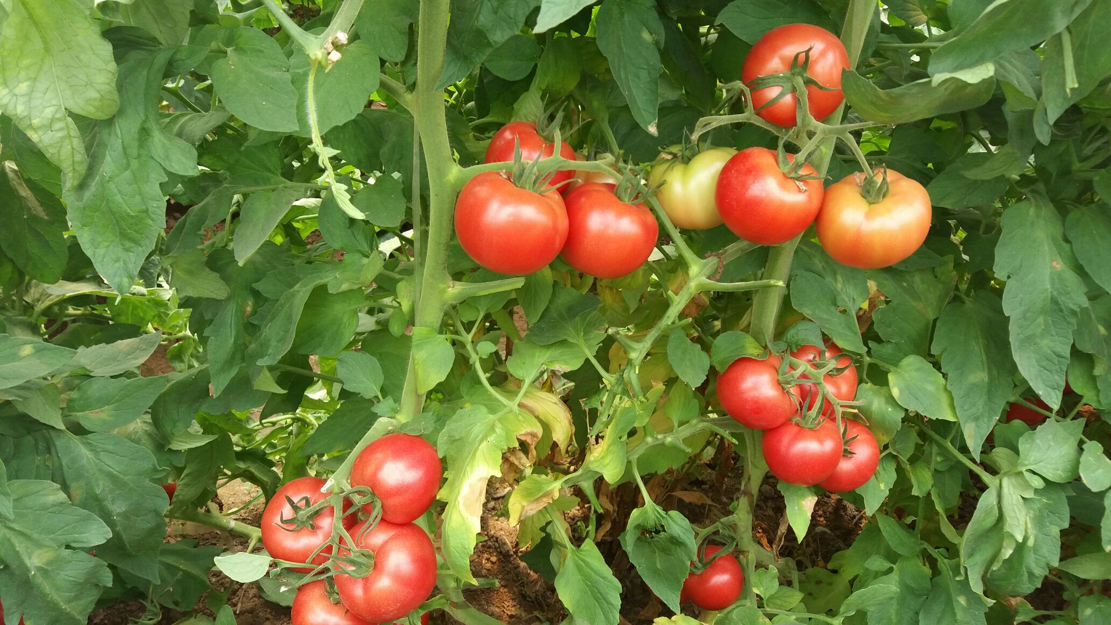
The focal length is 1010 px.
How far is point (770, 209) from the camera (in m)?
0.618
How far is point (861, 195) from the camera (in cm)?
63.9
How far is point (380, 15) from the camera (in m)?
0.616
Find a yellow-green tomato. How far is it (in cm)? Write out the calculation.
Location: (691, 188)
Opposite edges: (675, 225), (711, 148)
Span in pixels = √((711 − 675)² + (225 − 148)²) = 85 px
Actual span ≈ 5.6 cm
Depth = focal length × actual span ÷ span in pixels = 1010 × 5.6 ÷ 85 = 66.5 cm
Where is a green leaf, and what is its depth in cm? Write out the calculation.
Location: (1039, 294)
Opposite edges: (1030, 196), (1050, 407)
Span in pixels = √((1050 − 1030)² + (407 − 196)²) = 212 px
Actual span ≈ 14.3 cm
Depth = focal length × actual span ÷ span in pixels = 1010 × 14.3 ÷ 212 = 68.1 cm
